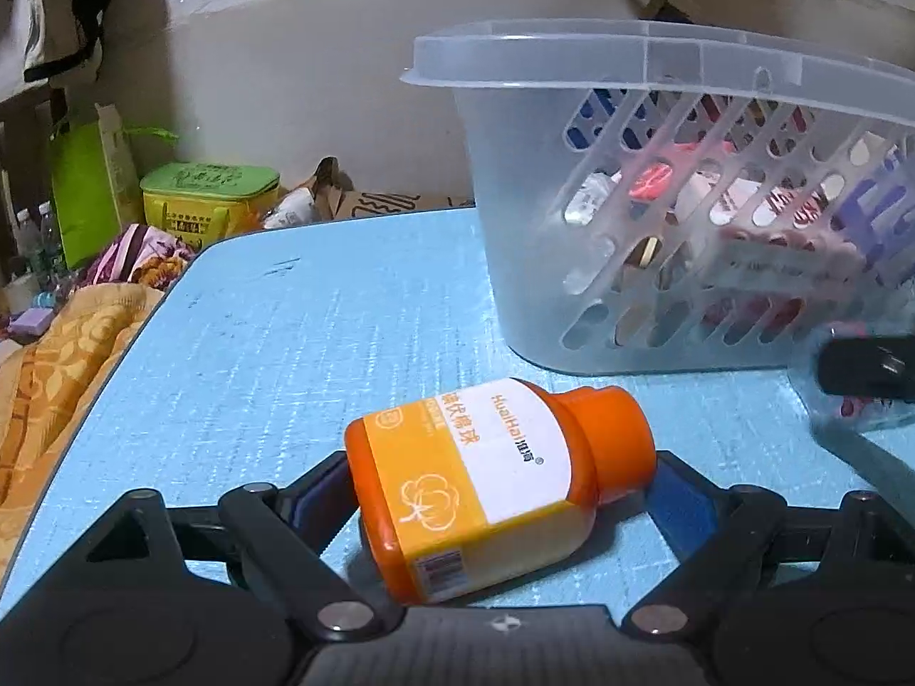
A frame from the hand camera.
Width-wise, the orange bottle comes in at 50 mm.
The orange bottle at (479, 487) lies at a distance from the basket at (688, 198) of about 107 mm.
